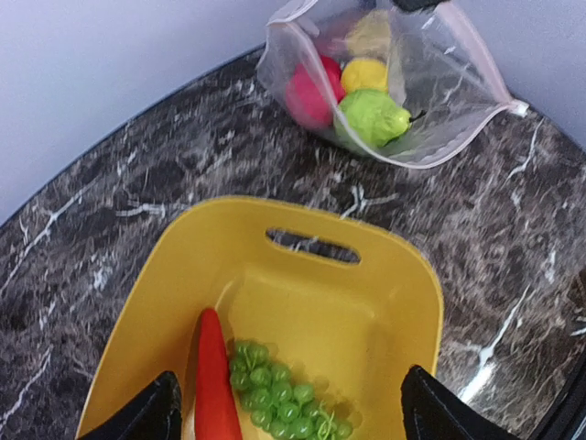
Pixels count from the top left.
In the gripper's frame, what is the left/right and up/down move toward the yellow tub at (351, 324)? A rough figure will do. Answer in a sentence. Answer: In the tool frame, pointing the fingers straight at the yellow tub at (351, 324) calls for a shift of 6cm right and 12cm down.
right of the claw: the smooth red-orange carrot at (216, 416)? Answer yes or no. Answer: no
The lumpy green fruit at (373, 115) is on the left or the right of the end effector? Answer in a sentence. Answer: Relative to the gripper, the lumpy green fruit at (373, 115) is on the right.
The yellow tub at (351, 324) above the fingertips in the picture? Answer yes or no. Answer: Yes.
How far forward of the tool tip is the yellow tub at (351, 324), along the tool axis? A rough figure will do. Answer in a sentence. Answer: To be level with the yellow tub at (351, 324), the gripper must still advance 16cm.
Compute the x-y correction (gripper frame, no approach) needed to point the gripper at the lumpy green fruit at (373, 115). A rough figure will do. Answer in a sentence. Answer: Aligning the claw with the lumpy green fruit at (373, 115) in the tool frame takes 9cm right and 6cm up.
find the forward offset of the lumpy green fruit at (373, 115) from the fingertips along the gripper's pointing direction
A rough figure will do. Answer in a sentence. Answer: For the fingertips to be even with the lumpy green fruit at (373, 115), the arm must advance 26cm.
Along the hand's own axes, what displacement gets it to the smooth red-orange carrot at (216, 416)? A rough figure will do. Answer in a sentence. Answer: The TCP reaches the smooth red-orange carrot at (216, 416) after a tool-frame translation of 6cm left, 16cm down and 8cm forward.
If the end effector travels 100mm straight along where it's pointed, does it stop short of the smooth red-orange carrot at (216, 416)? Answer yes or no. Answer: no
